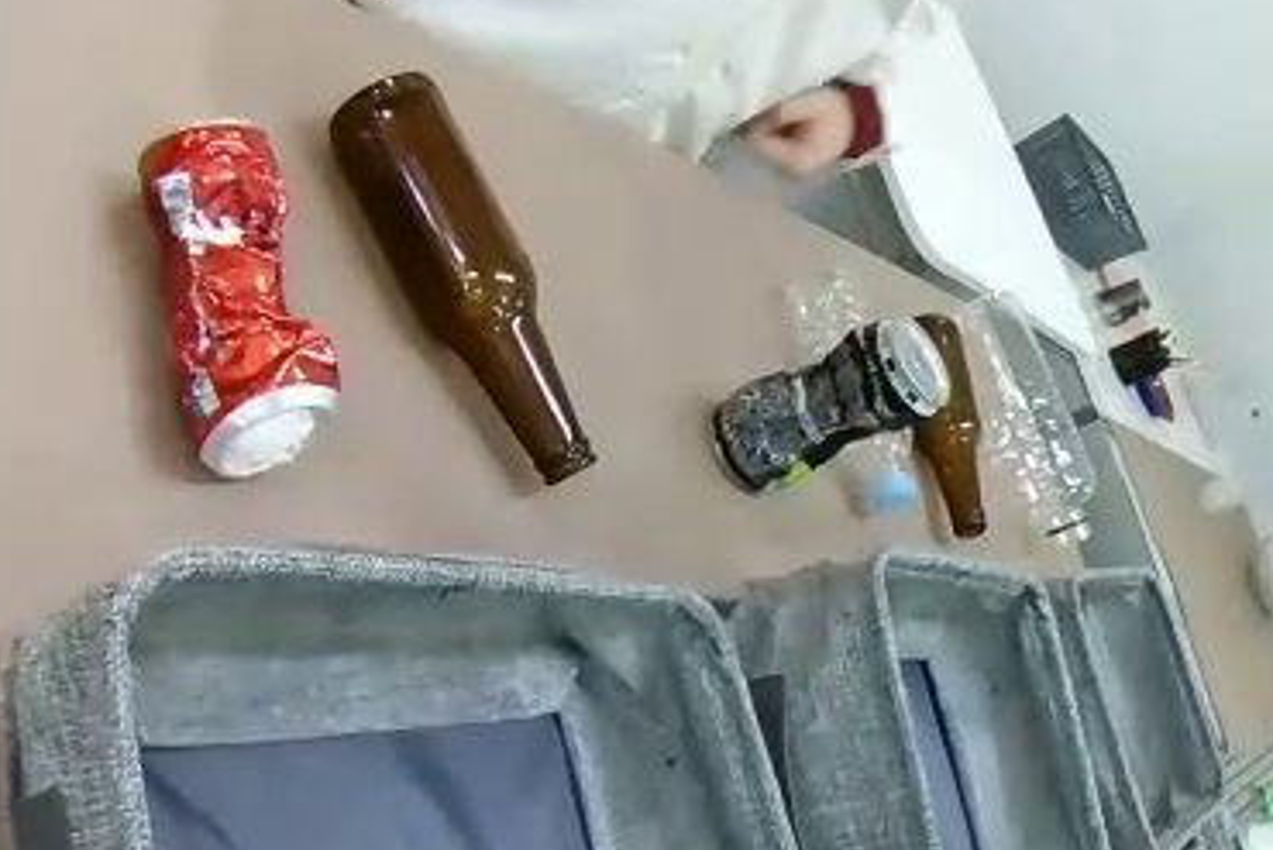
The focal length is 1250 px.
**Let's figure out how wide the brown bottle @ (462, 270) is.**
0.052 m

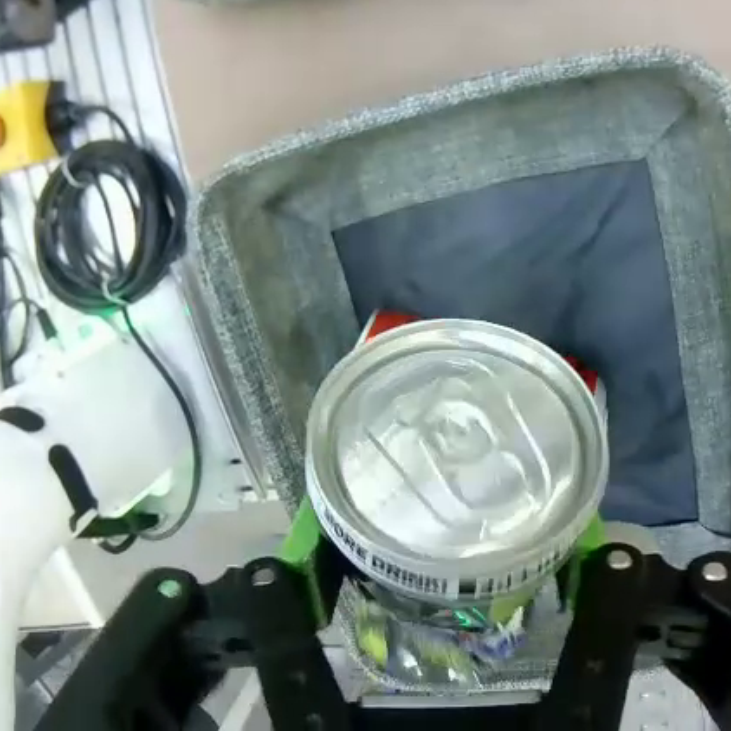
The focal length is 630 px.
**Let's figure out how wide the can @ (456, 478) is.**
0.055 m

